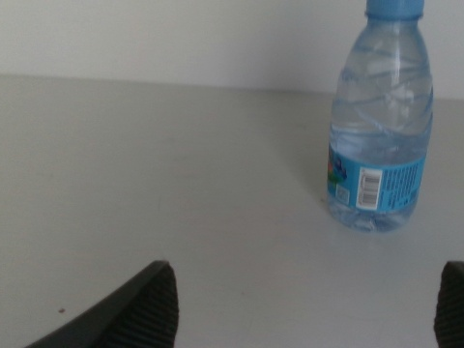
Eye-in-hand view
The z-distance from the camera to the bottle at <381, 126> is 10.7 in.
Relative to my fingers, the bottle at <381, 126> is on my right.
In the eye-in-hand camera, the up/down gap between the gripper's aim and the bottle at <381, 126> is 0.3 in up.
